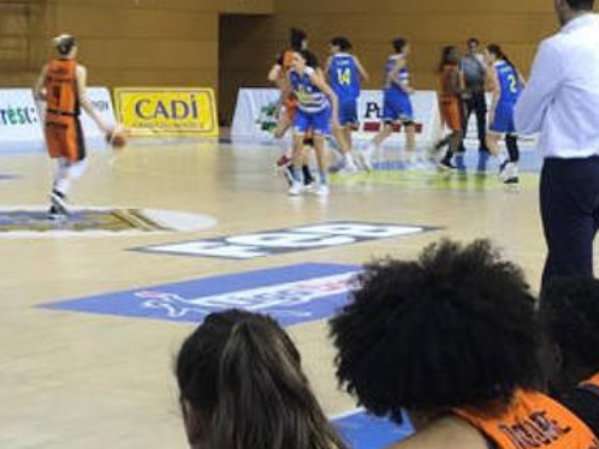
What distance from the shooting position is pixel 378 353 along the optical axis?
2.83 meters

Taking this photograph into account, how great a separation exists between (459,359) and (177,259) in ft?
30.8

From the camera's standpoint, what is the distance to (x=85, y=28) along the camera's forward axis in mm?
31414

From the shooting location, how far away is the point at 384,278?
2895 mm

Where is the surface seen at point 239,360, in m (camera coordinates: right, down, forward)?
(-0.09, 0.20, 2.44)

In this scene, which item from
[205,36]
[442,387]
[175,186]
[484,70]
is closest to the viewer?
[442,387]

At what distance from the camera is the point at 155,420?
6906 millimetres

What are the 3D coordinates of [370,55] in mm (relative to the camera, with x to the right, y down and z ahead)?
(1489, -3550, 34581)

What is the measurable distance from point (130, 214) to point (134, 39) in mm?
17609

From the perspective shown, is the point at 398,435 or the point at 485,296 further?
the point at 398,435

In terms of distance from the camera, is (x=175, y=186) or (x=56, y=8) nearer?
(x=175, y=186)

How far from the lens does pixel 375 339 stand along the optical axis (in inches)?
112

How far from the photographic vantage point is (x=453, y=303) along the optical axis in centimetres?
282

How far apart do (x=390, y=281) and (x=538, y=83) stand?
4.40 meters

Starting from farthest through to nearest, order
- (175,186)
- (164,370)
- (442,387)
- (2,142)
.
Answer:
(2,142) > (175,186) > (164,370) > (442,387)

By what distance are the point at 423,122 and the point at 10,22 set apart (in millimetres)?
7821

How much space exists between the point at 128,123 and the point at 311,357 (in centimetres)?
2330

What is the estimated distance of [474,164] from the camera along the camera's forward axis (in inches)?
925

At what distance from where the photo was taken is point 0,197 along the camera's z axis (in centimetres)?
1709

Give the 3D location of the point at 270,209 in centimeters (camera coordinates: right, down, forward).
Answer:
(-28, -14, 1603)

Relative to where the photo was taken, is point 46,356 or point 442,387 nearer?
point 442,387

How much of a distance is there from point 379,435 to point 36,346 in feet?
8.81

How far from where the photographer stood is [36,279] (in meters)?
11.1
